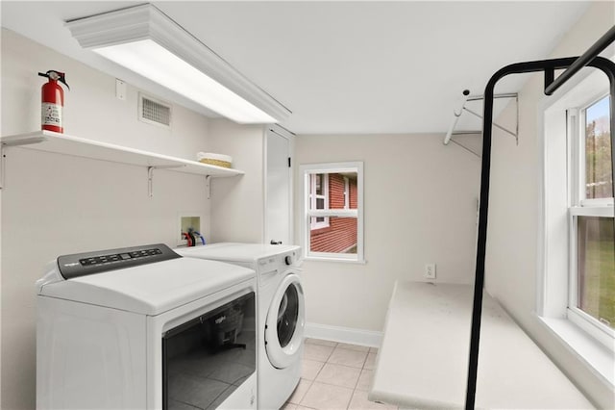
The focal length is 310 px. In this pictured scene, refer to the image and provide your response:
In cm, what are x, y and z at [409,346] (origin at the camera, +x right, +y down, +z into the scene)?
(52, 71, 157)

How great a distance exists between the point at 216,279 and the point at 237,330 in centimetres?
35

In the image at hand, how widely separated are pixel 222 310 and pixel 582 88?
1.86 metres

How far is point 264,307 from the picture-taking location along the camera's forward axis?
197 cm

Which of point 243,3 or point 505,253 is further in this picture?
point 505,253

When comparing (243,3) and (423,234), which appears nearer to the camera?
(243,3)

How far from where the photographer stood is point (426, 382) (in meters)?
1.25

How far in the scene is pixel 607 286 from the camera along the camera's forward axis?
4.20ft

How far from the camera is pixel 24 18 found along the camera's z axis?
1349mm

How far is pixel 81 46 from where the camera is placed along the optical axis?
1.46m

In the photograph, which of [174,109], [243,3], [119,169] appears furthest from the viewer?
[174,109]

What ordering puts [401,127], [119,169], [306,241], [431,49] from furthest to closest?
1. [306,241]
2. [401,127]
3. [119,169]
4. [431,49]

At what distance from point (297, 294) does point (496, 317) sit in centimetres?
138

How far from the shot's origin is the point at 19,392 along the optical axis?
1.48 meters

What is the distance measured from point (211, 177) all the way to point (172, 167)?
0.64 metres

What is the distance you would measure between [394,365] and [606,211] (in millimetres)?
1057

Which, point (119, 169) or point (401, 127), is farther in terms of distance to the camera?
point (401, 127)

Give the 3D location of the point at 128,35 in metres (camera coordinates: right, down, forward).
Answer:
(-0.77, -0.72, 1.33)

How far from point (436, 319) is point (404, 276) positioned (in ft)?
4.00

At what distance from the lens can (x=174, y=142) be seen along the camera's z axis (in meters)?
2.46

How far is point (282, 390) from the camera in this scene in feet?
7.17

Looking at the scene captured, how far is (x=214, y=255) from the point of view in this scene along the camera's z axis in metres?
2.04

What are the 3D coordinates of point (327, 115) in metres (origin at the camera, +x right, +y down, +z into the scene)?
(0.17, -0.76, 2.63)
